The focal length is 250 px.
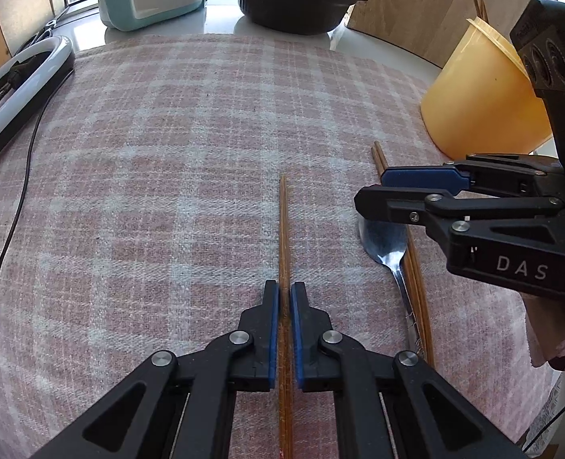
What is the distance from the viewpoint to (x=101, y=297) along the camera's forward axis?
104 millimetres

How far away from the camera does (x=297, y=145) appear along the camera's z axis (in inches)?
6.55

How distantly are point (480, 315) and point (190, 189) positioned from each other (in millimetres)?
245

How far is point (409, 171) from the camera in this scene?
0.455 ft

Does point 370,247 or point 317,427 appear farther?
point 370,247

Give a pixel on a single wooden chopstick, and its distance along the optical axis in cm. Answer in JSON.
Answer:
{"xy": [284, 230], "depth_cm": 14.0}

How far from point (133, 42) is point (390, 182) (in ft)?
1.015

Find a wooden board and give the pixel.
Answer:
(411, 5)

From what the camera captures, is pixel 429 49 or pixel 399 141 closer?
pixel 399 141

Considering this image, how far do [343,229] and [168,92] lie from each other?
6.71 inches

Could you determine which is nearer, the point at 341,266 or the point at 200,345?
the point at 200,345

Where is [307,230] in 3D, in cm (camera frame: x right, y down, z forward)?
(1.5, 0.1, 14.4)

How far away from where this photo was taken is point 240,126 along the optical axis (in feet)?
0.533

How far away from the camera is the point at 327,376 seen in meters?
0.066

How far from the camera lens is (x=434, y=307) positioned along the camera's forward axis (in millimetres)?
144

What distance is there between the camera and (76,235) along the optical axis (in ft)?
0.361

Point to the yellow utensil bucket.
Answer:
(475,97)

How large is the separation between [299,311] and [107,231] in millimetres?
114

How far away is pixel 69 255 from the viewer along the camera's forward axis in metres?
0.105

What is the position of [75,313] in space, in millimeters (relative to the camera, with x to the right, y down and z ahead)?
(-114, 47, 95)

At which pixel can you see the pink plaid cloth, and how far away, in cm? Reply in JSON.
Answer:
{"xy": [182, 142], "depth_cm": 14.8}
